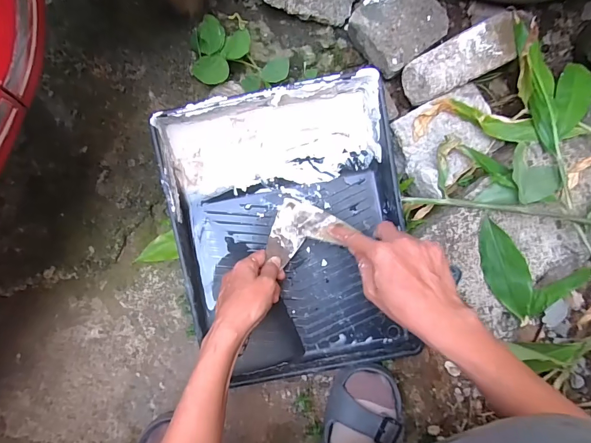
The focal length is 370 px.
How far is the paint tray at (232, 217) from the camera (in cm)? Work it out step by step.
Edge pixels: (266, 88), (319, 372)
Actual size ≈ 36.4 cm
Apparent size = √((319 - 266)² + (372 - 88)²) = 289 px
Depth = focal length · actual size / apparent size = 370 · 36.4 / 289 = 46.6 cm
